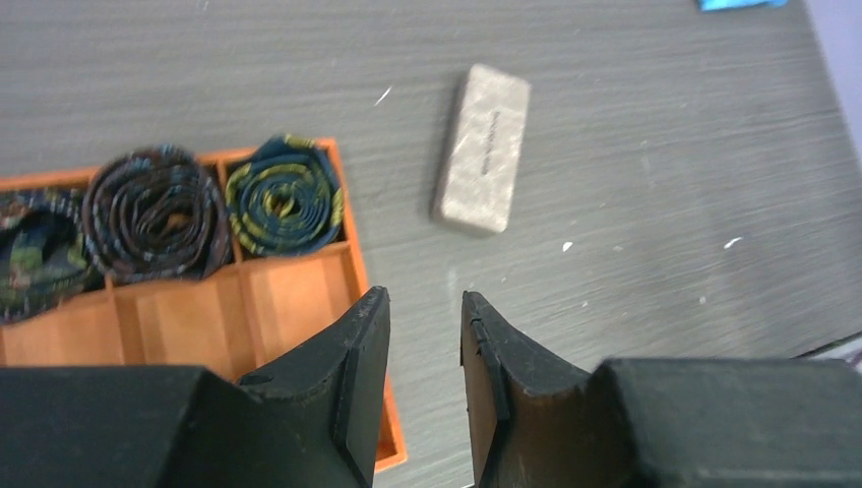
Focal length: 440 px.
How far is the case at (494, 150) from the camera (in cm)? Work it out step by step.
True span ≈ 6.9 cm
Edge pixels: (450, 141), (519, 156)
Span in pixels = √((519 − 450)² + (156 − 141)²) = 71 px
Distance from the camera = focal length × true span ÷ span in pixels = 440 × 6.9 ÷ 71 = 42.8 cm
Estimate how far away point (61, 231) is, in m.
0.28
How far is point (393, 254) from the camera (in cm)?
40.5
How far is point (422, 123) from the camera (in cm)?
43.6
